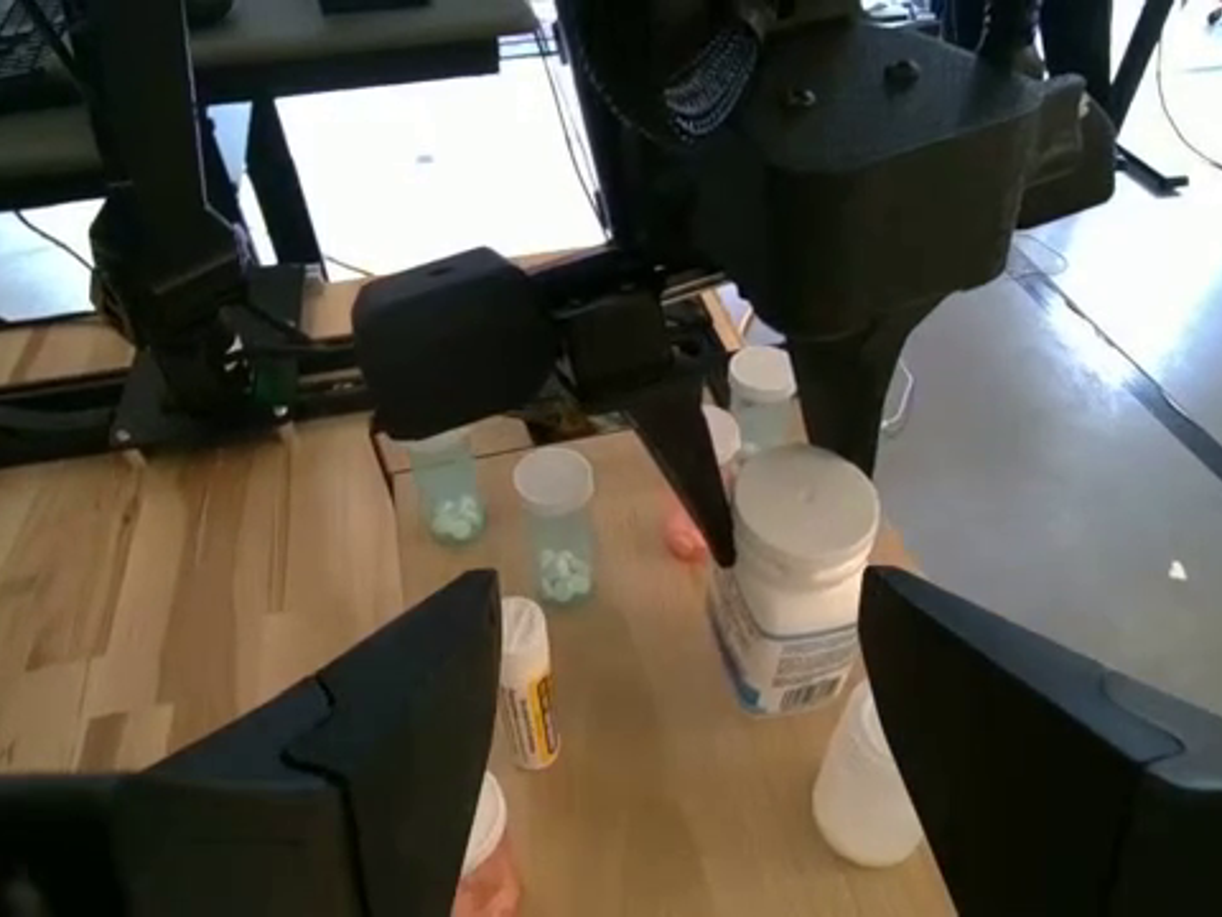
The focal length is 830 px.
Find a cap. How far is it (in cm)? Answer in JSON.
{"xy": [556, 469], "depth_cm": 27.7}
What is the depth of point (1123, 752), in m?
0.061
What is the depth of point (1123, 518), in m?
1.600
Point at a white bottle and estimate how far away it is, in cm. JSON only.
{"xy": [805, 497], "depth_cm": 21.6}
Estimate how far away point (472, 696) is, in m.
0.089
